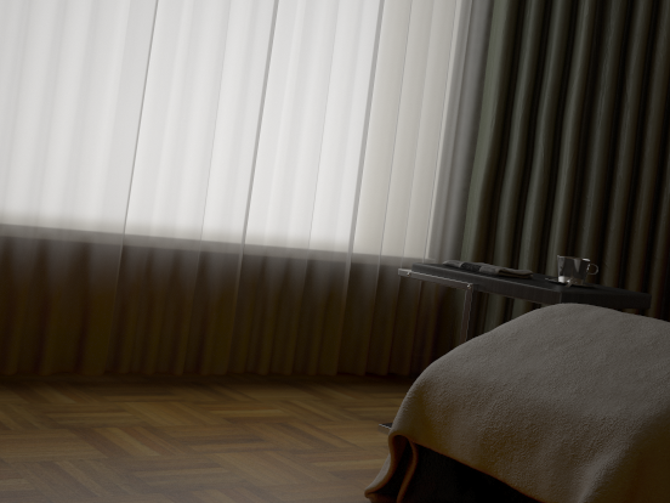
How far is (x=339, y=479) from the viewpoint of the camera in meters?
2.72

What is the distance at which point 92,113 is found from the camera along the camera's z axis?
3.22 meters

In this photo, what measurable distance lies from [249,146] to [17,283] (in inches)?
35.6

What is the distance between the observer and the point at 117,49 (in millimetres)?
3265

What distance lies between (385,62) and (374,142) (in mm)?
296

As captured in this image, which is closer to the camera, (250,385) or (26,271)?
(26,271)

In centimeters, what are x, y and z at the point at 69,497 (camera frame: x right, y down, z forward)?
(-56, 52, 227)

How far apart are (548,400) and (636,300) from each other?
3.72 feet

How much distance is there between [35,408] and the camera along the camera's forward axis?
116 inches

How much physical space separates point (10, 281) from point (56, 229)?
21cm

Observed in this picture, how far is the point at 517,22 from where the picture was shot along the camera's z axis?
4.13 meters

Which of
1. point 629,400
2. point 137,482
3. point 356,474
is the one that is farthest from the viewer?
point 356,474

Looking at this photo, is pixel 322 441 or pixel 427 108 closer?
pixel 322 441

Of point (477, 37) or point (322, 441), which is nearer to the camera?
point (322, 441)

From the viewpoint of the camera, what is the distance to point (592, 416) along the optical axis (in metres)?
2.11

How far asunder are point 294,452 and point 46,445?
66cm

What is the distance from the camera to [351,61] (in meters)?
3.77

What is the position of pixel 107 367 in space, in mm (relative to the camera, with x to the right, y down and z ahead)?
(-726, 369, 3404)

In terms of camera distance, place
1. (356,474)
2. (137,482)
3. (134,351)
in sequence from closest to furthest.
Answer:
(137,482) → (356,474) → (134,351)

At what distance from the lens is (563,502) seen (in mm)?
2061

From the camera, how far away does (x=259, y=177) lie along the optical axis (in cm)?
364

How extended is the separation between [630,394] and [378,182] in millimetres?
1930

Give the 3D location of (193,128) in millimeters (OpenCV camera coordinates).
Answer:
(-461, -402, 3456)
